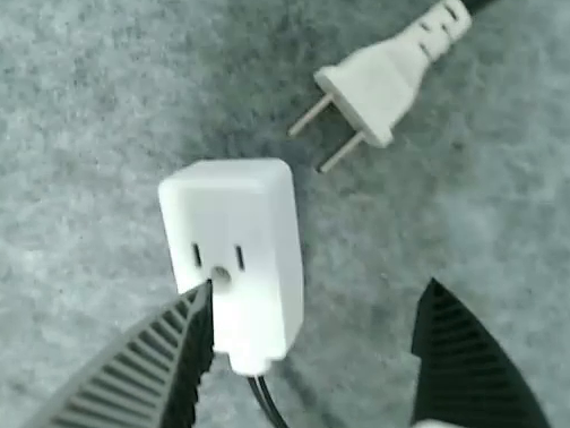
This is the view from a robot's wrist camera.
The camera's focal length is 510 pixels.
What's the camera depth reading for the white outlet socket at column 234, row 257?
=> 122mm
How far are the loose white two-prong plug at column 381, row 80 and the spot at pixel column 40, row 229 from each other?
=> 100mm
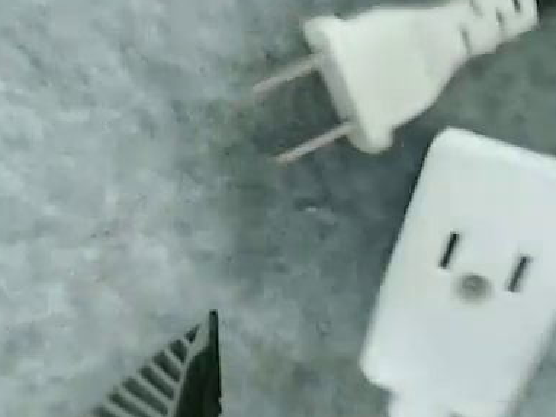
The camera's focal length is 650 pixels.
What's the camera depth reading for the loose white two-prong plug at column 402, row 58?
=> 111mm
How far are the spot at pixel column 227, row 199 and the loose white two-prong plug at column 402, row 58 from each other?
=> 42mm
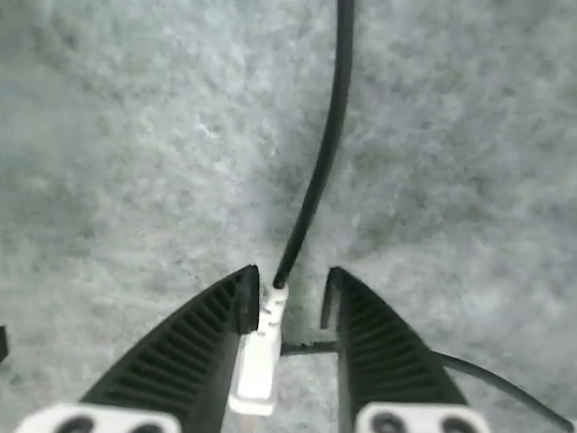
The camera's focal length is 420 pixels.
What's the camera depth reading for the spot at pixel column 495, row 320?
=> 141mm
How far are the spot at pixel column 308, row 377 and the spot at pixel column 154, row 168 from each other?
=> 92mm
